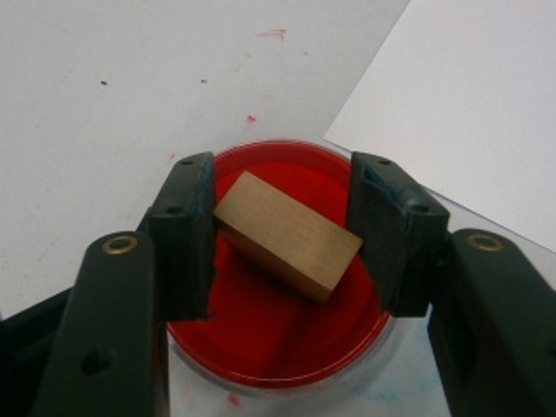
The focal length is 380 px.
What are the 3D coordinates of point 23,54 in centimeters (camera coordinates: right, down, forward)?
(-11.6, -7.0, 16.5)

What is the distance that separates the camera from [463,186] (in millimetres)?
133

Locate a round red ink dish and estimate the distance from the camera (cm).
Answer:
(277,339), 10.6 cm

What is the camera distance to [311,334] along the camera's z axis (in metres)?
0.106

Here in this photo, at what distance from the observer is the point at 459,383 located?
0.218 feet

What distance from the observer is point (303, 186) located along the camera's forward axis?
4.86 inches

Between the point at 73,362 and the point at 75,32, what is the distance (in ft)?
0.557

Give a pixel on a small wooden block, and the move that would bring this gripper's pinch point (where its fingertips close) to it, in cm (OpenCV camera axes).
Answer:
(289, 235), offset (0.2, 1.1, -1.9)

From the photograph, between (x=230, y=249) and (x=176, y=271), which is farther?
(x=230, y=249)

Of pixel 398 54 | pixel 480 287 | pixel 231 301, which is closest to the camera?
pixel 480 287

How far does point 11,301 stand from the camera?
126mm

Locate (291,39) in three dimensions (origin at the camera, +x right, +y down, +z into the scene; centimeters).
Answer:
(0.5, -7.2, 15.9)

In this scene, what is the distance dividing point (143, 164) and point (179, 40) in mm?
60

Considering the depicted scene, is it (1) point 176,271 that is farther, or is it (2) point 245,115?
(2) point 245,115

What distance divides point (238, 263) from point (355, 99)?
0.079 m

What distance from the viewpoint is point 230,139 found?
144mm

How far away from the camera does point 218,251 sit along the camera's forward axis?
0.116 m

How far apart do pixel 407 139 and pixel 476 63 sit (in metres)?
0.045

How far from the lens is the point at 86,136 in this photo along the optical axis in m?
0.149
